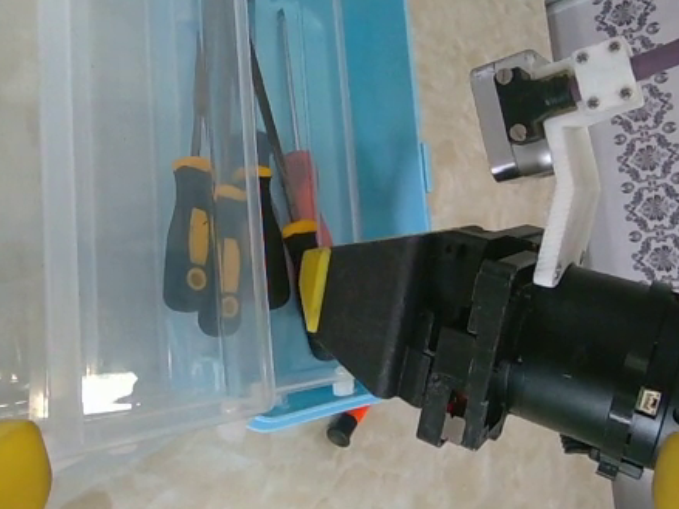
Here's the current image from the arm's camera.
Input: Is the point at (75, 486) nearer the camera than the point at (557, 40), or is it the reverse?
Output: the point at (75, 486)
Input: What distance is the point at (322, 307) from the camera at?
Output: 22.6 centimetres
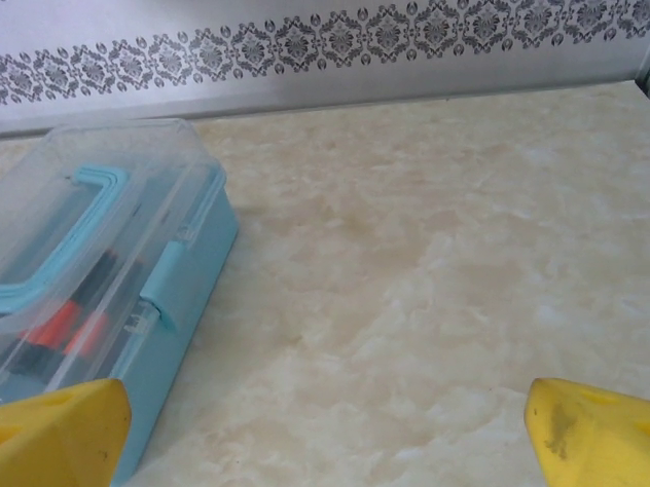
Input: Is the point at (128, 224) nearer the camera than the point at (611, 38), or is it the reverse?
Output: the point at (128, 224)
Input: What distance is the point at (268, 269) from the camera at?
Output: 37.5 centimetres
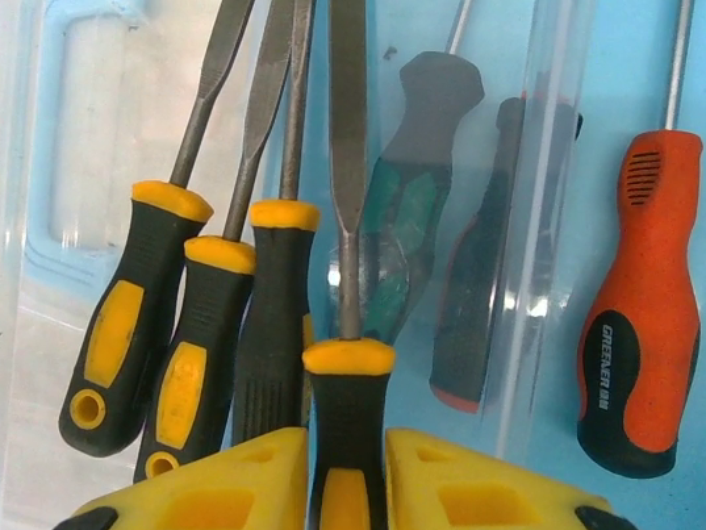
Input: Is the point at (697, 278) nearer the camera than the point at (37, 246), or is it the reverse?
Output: the point at (697, 278)
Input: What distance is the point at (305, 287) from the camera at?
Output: 10.4 centimetres
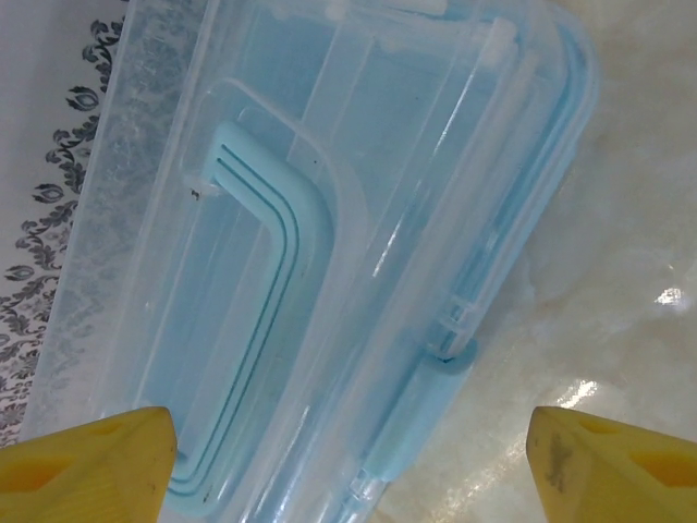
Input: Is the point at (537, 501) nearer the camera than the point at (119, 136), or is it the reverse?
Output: the point at (537, 501)
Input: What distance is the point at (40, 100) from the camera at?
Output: 20.9 centimetres
